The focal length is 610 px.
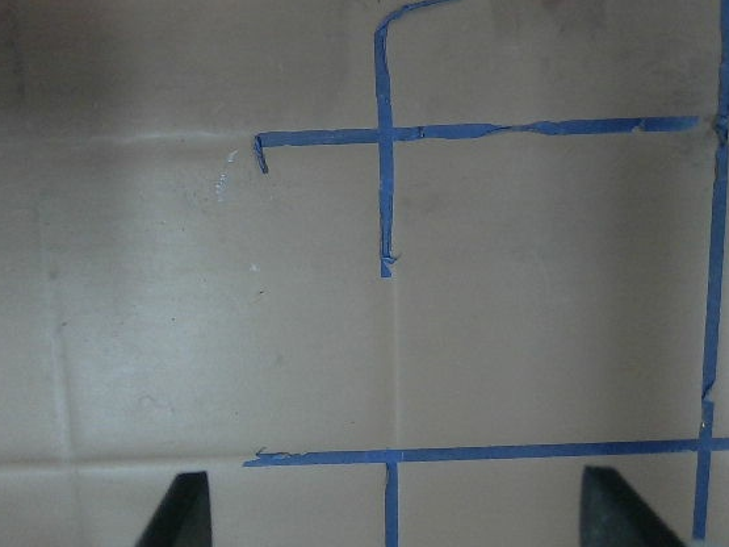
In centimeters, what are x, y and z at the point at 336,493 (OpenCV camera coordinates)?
(-2.1, 17.0, 47.5)

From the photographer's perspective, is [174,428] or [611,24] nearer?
[611,24]

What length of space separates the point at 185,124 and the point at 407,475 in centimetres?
30.9

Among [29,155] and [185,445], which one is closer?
[29,155]

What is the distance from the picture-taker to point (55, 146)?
426mm

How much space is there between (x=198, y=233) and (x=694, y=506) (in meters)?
0.434

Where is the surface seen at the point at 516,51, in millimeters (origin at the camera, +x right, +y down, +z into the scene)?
(105, -153, 423)

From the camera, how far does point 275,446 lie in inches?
18.41

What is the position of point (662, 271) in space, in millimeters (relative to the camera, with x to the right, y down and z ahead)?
(217, -2, 451)

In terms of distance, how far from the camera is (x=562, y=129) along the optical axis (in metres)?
0.432

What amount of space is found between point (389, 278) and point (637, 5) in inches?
9.96

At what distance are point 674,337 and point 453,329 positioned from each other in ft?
0.537

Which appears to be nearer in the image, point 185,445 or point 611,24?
point 611,24

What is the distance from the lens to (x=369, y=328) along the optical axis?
45.3cm

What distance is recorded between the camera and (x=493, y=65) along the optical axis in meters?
0.424

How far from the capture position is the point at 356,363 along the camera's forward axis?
45.8 centimetres

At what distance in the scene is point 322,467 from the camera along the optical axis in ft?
1.546

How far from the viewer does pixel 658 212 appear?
0.443 meters

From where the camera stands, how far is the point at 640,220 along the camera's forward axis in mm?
444

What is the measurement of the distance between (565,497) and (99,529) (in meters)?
0.365

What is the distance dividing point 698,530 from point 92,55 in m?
0.577
